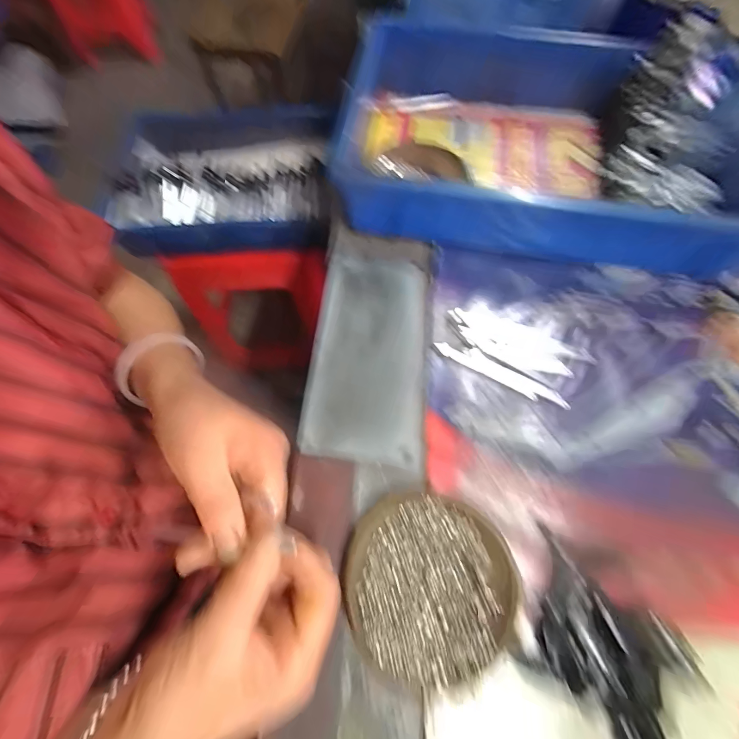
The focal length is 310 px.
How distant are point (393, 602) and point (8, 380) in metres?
0.27

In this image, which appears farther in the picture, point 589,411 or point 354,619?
point 589,411

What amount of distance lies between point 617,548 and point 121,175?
76.9 cm

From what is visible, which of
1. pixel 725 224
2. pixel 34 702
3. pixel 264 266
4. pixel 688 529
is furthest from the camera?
pixel 264 266

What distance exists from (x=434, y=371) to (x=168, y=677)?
0.25 metres

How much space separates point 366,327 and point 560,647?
0.27 m

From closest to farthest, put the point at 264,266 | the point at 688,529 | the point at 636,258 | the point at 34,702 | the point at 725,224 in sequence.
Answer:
the point at 34,702
the point at 688,529
the point at 725,224
the point at 636,258
the point at 264,266

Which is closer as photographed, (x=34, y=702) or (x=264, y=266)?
(x=34, y=702)

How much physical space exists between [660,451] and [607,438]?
42mm

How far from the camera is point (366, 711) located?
0.20 m

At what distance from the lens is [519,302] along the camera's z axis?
0.32m

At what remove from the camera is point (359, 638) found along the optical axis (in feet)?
0.67

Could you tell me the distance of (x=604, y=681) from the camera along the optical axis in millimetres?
198

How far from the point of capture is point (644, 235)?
0.28 metres

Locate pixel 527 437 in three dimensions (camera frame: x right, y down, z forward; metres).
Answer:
(0.135, 0.058, 0.267)

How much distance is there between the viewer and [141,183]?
1.614ft

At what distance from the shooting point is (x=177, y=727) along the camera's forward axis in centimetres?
13.9

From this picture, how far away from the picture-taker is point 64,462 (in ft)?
0.67

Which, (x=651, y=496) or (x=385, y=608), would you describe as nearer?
(x=385, y=608)

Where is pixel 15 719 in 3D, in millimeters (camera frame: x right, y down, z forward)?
(-191, 189, 169)

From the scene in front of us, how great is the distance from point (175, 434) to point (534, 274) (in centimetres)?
35.1

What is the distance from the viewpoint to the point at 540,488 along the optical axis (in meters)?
0.25

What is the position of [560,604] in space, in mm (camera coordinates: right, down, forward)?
(132, 162, 216)
